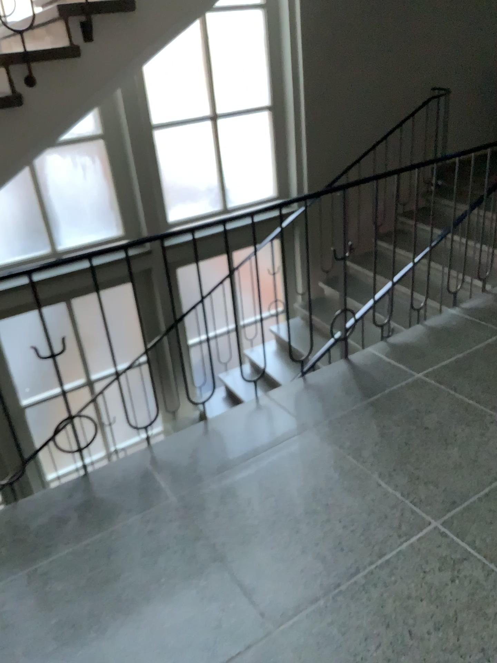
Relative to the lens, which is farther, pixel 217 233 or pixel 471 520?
pixel 217 233

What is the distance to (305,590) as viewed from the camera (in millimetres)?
1728

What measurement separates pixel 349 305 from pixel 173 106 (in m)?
2.80

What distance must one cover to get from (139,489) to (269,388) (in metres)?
0.83

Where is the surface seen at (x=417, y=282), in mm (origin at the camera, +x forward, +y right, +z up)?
(3186, 969, 240)

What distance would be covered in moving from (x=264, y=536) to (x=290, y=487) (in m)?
0.26

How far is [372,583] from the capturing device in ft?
5.68

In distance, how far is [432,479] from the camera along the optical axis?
2102 mm

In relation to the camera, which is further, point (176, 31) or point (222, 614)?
point (176, 31)

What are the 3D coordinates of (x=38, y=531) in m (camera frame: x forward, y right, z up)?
(2.06, -0.77, -0.76)

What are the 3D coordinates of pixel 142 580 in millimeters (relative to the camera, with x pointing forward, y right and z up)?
(1823, -343, -837)

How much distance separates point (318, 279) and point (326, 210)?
1.11ft

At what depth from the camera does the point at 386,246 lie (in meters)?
2.88

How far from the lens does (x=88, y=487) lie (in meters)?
2.26

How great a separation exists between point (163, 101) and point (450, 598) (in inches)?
169

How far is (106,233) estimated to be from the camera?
4.87 m

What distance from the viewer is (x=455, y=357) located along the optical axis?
2869 mm

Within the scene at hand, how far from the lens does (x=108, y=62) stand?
8.40 feet

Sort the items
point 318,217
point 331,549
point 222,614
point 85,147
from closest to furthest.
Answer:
point 222,614
point 331,549
point 318,217
point 85,147

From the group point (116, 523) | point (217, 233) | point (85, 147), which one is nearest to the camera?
point (116, 523)

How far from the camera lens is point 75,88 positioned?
2521 millimetres

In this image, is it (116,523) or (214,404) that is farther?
(214,404)

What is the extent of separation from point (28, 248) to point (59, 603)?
11.0 ft
